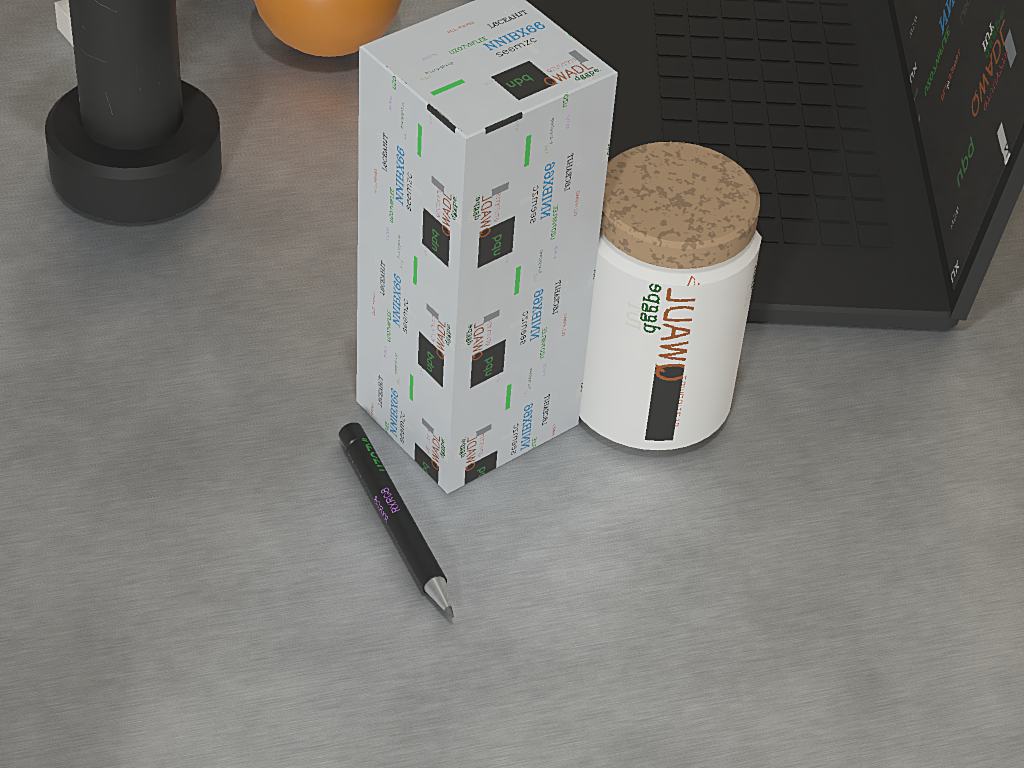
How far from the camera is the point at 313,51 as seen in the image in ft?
3.801

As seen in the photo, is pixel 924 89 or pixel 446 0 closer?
pixel 924 89

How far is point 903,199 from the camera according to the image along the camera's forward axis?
110.4cm

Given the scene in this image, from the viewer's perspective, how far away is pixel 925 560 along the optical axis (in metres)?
0.947

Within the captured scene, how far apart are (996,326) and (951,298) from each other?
0.030m

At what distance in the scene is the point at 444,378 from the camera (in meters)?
0.914

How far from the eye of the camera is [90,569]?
91.7 cm

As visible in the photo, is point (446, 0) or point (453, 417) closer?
point (453, 417)

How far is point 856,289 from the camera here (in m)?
1.053

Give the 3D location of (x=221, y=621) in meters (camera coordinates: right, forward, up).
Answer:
(-0.121, 0.901, -0.099)

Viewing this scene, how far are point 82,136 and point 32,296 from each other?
0.291ft

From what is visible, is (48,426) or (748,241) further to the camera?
(48,426)

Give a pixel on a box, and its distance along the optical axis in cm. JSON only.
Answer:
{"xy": [478, 232], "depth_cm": 85.7}

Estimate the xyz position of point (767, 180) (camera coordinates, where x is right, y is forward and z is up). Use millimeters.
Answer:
(131, 1107, 105)

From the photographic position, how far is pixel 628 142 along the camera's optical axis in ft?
3.690

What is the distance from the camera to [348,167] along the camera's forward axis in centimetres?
111.6

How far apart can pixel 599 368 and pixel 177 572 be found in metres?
0.205

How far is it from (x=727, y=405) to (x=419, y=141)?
220mm
